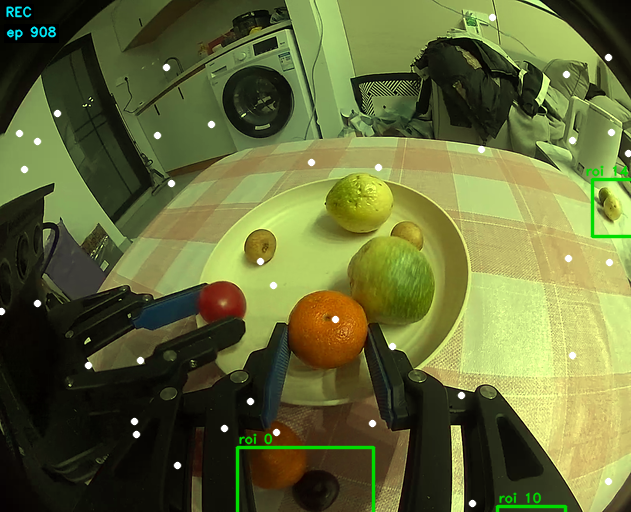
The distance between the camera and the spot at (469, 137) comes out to 74.3 centimeters.
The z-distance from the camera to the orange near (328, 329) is 10.5 centimeters.
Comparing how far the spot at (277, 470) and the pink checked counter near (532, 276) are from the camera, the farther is the pink checked counter near (532, 276).
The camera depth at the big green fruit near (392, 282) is 11.7 centimeters.
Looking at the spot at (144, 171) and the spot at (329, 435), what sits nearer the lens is the spot at (329, 435).
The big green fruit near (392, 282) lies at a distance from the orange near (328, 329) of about 4.0 centimeters.
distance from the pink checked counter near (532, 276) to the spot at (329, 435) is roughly 18.5 centimeters
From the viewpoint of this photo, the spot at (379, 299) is 12.1 centimeters away.
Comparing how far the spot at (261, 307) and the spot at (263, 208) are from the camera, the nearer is the spot at (261, 307).
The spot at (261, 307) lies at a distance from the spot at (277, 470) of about 11.8 centimeters.
